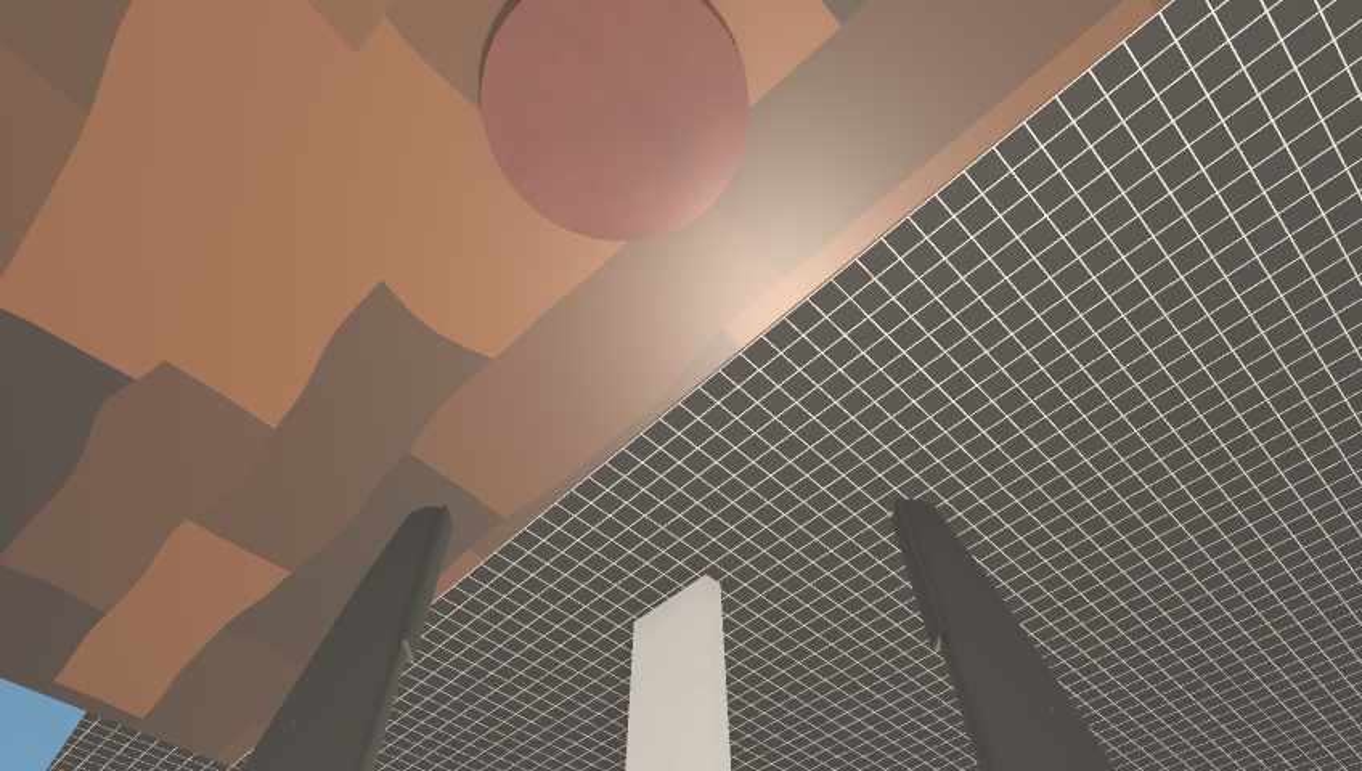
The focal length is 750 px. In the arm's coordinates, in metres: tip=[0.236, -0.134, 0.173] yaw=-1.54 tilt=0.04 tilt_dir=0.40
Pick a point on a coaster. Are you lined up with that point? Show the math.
Coaster: pixel (615, 113)
Going straight down, the gripper lands at: (675, 231)
Offset right in the image: about -0.019 m
Offset up in the image: about 0.043 m
Image right, in the arm's axes = (cos(yaw), sin(yaw)) = (cos(-1.54), sin(-1.54)) = (0.031, -1.000)
Image up, in the arm's axes = (-sin(yaw), cos(yaw)) = (1.000, 0.031)
Move = offset right * image right + offset up * image up = -0.019 * (0.031, -1.000) + 0.043 * (1.000, 0.031) = (0.042, 0.020) m
Target = tip + move = (0.236, -0.134) + (0.042, 0.020) = (0.278, -0.114) m
Length of the move = sqrt(0.042^2 + 0.020^2) = 0.047 m
Lined up (within 0.02 m)? 0.047 >= 0.02, so no
